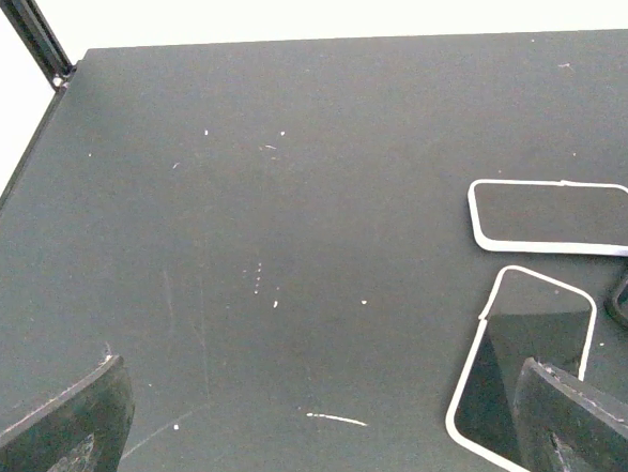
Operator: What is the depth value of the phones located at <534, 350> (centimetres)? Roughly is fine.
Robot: It's roughly 31 cm from the lens.
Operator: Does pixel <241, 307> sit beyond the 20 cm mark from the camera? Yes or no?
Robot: yes
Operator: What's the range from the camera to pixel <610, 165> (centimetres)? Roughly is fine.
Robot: I'd estimate 42 cm.
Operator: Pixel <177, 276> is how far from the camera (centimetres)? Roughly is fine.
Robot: Somewhere near 37 cm.
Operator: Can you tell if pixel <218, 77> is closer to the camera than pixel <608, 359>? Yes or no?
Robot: no
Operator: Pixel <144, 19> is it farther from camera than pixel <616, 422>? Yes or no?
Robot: yes
